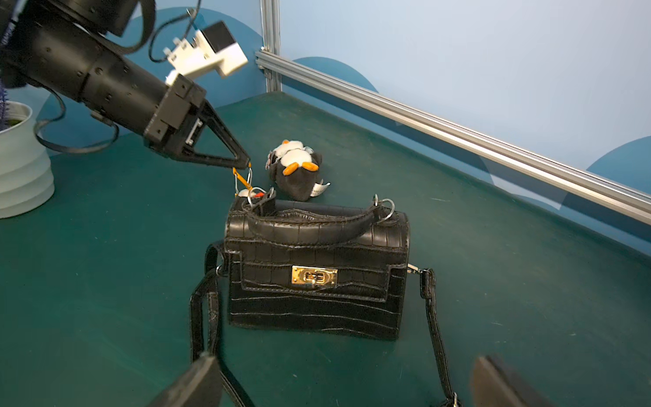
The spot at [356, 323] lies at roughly 30.3 centimetres from the camera.
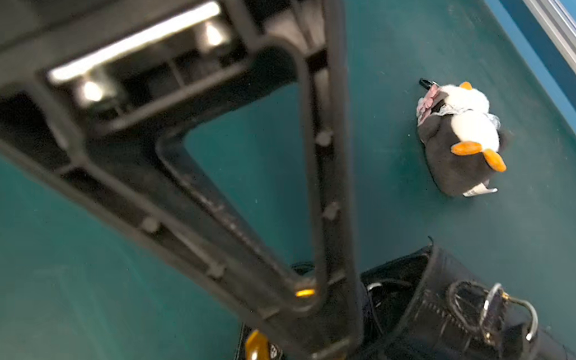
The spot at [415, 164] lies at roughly 39.4 centimetres from the camera.
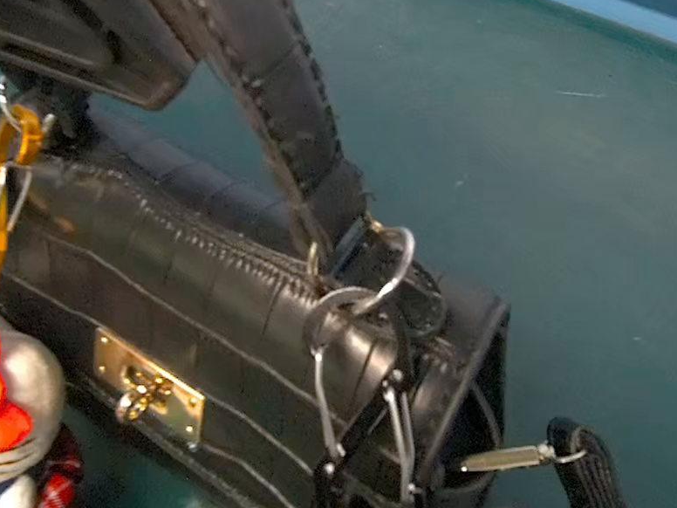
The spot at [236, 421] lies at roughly 18.7 centimetres from the camera.
